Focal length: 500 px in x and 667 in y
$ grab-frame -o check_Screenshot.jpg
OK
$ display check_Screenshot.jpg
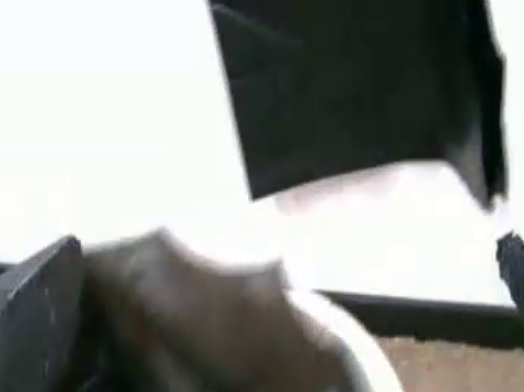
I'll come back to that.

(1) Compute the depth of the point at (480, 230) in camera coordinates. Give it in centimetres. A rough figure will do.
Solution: 58 centimetres
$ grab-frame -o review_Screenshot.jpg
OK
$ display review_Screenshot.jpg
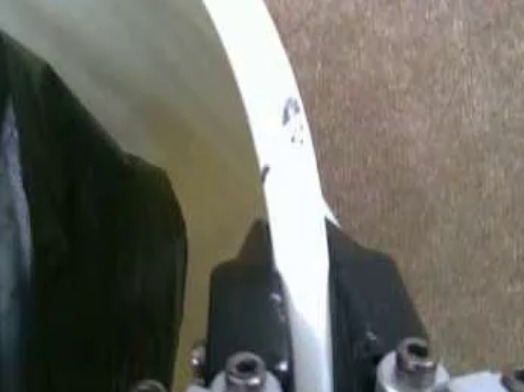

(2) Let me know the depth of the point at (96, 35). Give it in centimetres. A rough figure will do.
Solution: 18 centimetres
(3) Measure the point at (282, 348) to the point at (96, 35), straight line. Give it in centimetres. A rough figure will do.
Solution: 13 centimetres
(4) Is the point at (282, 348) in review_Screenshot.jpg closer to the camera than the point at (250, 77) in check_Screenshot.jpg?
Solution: yes
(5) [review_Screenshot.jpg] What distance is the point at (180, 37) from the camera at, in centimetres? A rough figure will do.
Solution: 16 centimetres
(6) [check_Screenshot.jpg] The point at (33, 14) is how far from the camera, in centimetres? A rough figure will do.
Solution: 63 centimetres
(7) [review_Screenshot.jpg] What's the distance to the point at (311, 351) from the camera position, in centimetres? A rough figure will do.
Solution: 10 centimetres
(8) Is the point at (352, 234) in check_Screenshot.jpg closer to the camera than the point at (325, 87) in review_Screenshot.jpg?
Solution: no
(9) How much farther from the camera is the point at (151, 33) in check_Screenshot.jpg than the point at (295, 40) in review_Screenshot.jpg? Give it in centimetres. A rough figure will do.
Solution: 16 centimetres
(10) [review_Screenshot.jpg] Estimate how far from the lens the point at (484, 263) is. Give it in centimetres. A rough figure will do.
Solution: 36 centimetres
